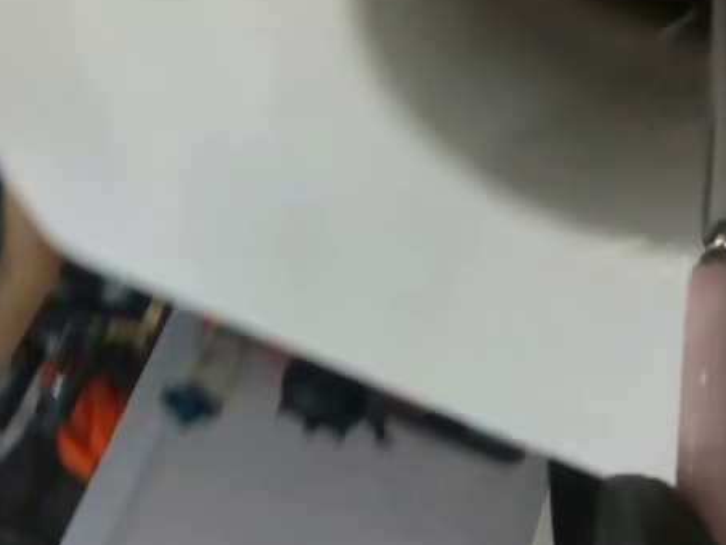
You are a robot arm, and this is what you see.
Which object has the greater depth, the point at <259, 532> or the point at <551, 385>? the point at <259, 532>
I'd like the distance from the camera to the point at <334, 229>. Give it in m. 0.446 metres
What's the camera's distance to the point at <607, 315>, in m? 0.413 metres
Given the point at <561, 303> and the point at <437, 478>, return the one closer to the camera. the point at <561, 303>
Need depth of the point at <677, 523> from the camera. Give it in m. 0.109 metres
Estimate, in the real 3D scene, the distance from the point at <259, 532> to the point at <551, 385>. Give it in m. 0.956 metres
